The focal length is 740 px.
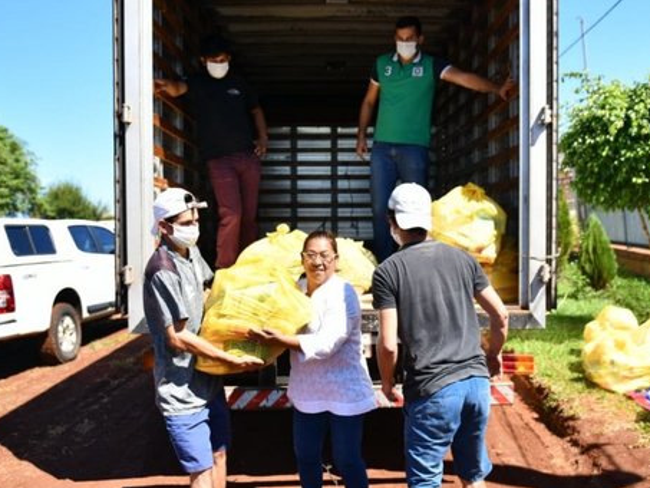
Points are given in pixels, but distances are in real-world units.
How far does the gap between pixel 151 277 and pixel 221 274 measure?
54 cm

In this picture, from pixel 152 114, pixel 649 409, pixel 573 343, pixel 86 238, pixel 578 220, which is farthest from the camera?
pixel 578 220

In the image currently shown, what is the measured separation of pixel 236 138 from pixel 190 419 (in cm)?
306

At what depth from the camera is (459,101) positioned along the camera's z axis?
7.02 m

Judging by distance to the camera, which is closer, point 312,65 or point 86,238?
point 312,65

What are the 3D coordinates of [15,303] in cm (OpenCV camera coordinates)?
(-336, 65, 825)

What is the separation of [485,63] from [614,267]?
6809 millimetres

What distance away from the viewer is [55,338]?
352 inches

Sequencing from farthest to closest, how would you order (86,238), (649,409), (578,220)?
(578,220) → (86,238) → (649,409)

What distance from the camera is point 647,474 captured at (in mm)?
4318

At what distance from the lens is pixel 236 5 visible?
6.89 m

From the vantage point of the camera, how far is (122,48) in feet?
14.4

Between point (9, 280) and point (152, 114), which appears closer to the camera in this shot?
point (152, 114)

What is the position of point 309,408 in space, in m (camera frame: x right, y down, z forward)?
(-0.07, 0.76, 3.44)

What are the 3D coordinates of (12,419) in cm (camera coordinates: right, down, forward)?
(-279, 157, 677)

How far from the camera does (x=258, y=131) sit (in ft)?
20.3

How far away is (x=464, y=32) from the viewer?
22.6ft

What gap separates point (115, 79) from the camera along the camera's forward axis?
173 inches

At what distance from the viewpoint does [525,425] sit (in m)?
5.86

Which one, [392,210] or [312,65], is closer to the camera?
[392,210]

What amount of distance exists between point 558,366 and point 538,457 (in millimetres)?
2074

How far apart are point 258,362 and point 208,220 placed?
406 centimetres

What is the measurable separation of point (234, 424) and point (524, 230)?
117 inches
